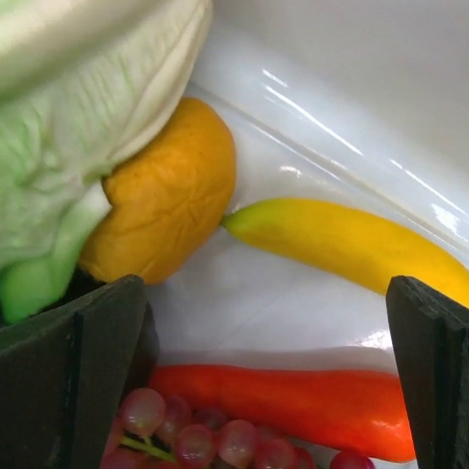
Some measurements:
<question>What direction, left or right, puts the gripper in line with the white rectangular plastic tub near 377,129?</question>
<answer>That's right.</answer>
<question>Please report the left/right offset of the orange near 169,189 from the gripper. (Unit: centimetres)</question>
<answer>3.8 cm left.</answer>
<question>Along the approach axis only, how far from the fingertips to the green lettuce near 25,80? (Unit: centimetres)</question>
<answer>3.1 cm from the fingertips.</answer>
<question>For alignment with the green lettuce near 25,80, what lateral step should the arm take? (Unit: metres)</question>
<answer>Probably 0.066 m left.</answer>
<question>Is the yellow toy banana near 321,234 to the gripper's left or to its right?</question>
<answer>Right, that's it.</answer>
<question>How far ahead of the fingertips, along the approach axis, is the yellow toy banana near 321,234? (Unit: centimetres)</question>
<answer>4.6 cm ahead.</answer>
